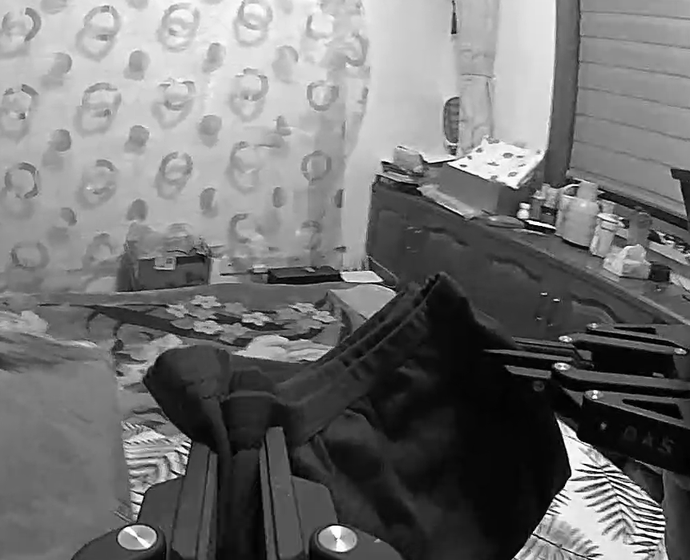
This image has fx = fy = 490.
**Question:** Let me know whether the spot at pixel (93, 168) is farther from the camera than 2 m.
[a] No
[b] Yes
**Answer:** a

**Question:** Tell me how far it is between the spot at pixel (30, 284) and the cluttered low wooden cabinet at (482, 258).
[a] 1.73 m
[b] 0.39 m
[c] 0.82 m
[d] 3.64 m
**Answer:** a

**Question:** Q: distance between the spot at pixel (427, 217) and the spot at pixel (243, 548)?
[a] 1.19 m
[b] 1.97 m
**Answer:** b

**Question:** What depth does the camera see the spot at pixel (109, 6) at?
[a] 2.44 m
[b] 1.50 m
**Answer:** b

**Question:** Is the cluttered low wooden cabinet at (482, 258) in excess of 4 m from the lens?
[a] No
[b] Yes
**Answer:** a

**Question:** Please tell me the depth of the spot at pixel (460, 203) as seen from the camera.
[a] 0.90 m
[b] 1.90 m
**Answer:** b

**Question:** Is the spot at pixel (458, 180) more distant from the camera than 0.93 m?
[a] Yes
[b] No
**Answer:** a

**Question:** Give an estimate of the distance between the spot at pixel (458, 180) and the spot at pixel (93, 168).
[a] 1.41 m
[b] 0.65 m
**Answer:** a

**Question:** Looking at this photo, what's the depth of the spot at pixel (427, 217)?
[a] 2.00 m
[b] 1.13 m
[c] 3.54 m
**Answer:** a

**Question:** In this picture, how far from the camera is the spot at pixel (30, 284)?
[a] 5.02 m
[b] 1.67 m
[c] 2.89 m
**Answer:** b

